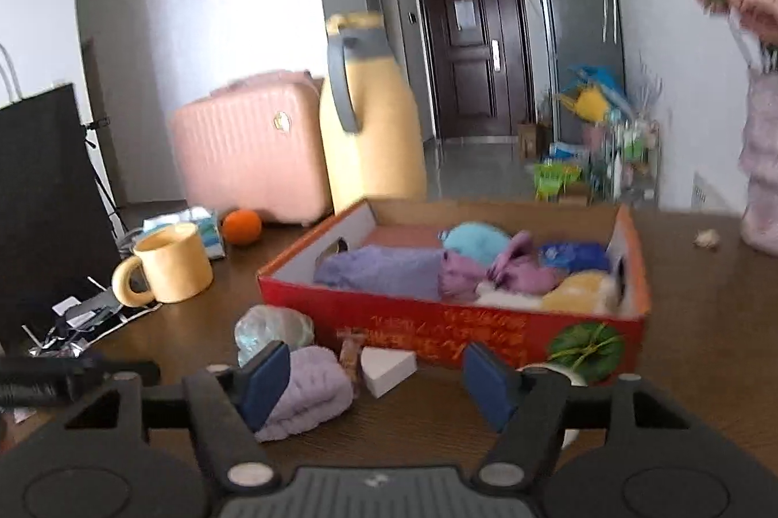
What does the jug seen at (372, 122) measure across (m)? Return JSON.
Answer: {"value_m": 0.131}
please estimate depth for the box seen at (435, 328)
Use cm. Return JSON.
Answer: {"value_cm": 31.6}
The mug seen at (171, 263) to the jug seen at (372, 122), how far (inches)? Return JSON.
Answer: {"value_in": 12.2}
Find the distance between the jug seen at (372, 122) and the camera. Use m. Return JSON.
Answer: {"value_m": 0.525}
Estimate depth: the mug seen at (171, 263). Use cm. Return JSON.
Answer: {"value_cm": 49.3}
